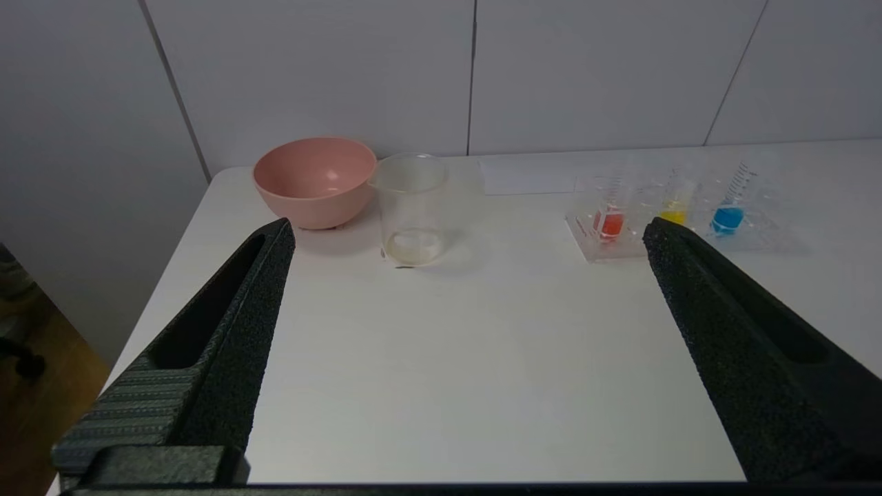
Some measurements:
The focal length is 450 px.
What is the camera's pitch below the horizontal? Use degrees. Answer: 43°
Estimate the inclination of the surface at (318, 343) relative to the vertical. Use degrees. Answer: 90°
